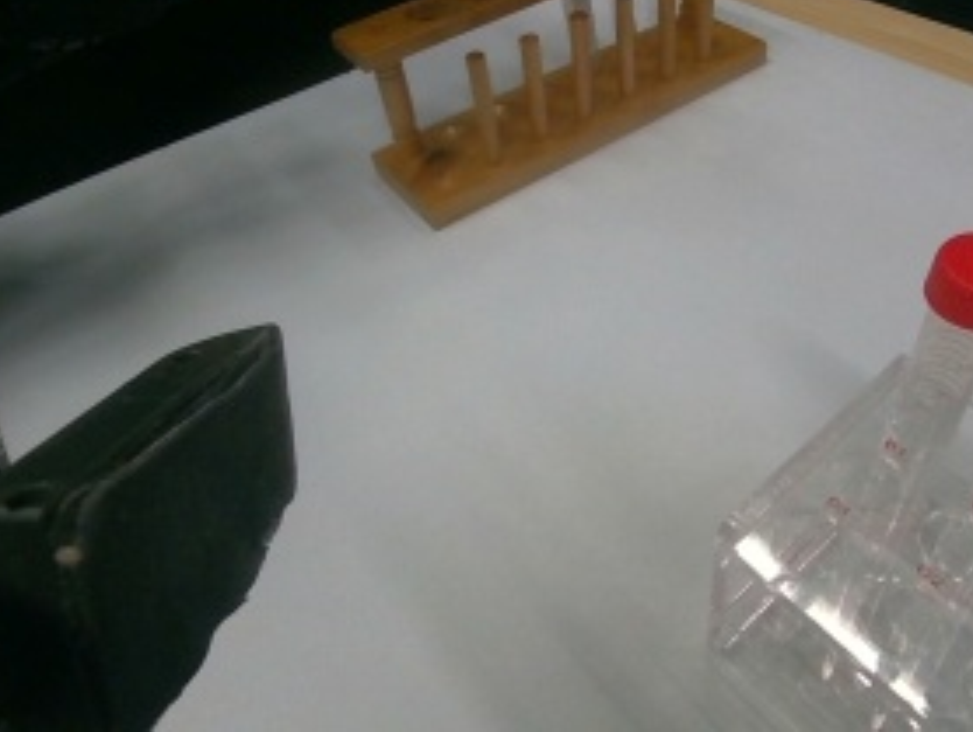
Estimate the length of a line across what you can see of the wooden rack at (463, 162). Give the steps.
True size ≈ 19.4 cm
Edge pixels: (394, 125), (712, 5)
Size in pixels = √((712 - 394)² + (125 - 5)²) = 340 px
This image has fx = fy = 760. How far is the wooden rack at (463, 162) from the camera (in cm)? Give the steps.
Distance = focal length · true size / size in pixels = 760 · 19.4 / 340 = 43.4 cm
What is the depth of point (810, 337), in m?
0.315
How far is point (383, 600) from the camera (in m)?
0.249
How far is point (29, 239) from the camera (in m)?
0.407
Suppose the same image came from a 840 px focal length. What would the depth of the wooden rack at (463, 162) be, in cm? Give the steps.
Distance = focal length · true size / size in pixels = 840 · 19.4 / 340 = 47.9 cm
